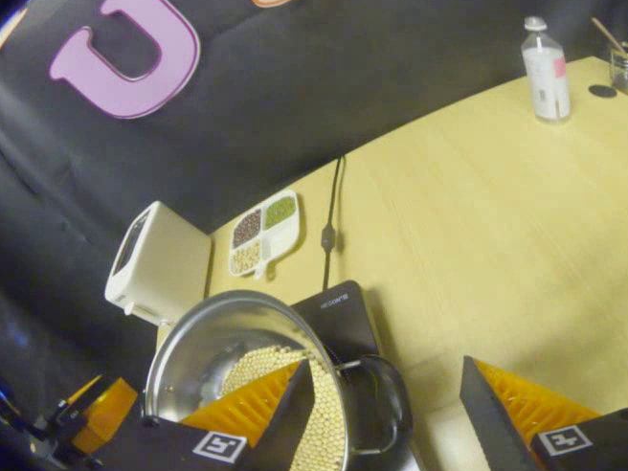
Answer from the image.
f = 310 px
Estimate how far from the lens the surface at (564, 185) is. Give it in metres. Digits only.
0.275
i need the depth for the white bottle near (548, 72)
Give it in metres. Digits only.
0.259
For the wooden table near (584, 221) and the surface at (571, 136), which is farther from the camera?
surface at (571, 136)
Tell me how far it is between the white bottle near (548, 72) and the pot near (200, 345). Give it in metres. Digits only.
0.561
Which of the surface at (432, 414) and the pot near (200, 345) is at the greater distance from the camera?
pot near (200, 345)
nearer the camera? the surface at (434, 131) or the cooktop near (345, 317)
cooktop near (345, 317)
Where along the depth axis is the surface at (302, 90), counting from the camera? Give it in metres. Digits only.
0.455
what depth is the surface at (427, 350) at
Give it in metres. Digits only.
0.276
